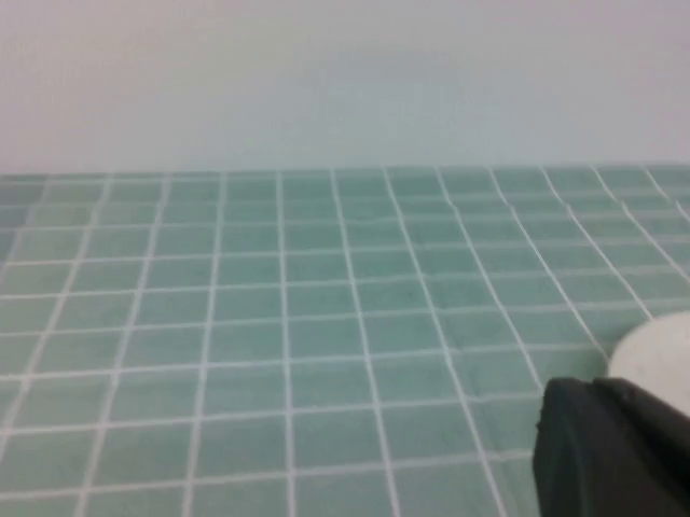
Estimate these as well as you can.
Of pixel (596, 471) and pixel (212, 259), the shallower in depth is pixel (596, 471).
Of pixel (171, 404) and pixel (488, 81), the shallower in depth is pixel (171, 404).
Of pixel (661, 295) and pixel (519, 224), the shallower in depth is pixel (661, 295).
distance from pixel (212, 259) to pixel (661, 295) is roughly 31.4 cm
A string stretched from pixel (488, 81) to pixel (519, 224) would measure 13.7 cm.
